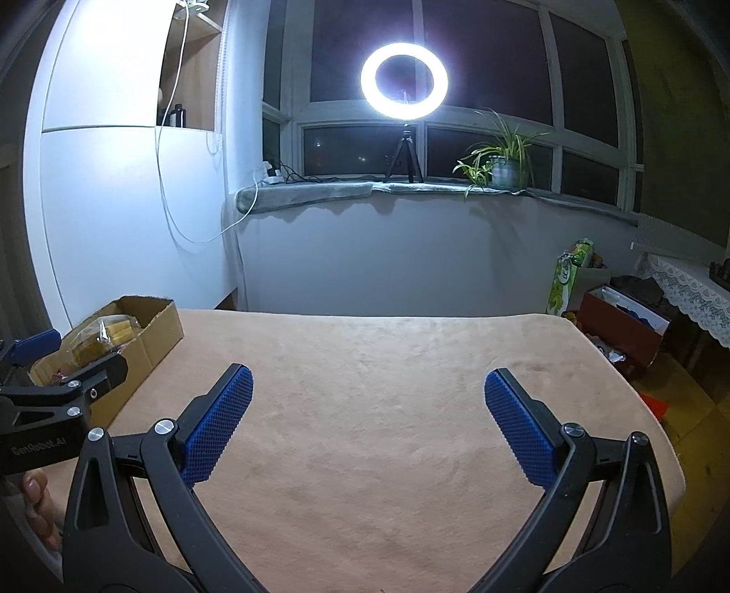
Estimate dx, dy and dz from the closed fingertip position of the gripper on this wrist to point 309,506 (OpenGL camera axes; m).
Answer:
(-0.046, -0.136, -0.041)

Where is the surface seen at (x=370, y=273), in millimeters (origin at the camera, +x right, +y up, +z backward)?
(12, 44, -858)

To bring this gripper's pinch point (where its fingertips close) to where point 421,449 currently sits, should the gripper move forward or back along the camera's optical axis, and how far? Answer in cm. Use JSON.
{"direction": "forward", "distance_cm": 9.6}

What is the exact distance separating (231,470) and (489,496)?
0.224 meters

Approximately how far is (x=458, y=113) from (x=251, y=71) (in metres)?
1.087

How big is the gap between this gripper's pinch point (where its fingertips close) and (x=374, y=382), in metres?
0.201

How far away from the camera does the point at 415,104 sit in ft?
2.353

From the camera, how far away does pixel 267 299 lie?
3.014ft

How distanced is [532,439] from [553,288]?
1.017 m

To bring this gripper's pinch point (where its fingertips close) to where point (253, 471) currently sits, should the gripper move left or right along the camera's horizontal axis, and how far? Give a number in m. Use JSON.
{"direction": "left", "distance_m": 0.101}

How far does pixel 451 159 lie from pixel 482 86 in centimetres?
52.1

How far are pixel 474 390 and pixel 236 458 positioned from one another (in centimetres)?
26.5

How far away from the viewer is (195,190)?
62.1cm

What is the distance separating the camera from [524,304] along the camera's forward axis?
0.899 meters

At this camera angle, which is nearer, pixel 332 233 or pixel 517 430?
pixel 517 430

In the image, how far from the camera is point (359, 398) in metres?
0.292

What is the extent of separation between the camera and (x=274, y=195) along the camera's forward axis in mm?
784

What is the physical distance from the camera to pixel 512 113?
50.05 inches

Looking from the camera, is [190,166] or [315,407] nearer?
[315,407]

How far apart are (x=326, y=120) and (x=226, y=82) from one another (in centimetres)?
78.7

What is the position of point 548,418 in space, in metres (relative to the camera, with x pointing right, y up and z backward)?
(0.057, -0.041, -0.067)

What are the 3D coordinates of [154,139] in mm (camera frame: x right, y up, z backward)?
(-468, 327, -424)

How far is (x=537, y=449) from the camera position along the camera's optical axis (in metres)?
0.061

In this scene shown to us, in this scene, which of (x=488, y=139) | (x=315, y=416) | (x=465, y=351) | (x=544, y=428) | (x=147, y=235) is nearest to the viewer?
(x=544, y=428)

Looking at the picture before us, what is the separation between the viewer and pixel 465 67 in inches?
46.36

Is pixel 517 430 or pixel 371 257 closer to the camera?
pixel 517 430

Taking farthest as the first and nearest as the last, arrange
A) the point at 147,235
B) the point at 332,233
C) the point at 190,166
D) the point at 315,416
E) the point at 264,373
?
the point at 332,233
the point at 190,166
the point at 147,235
the point at 264,373
the point at 315,416
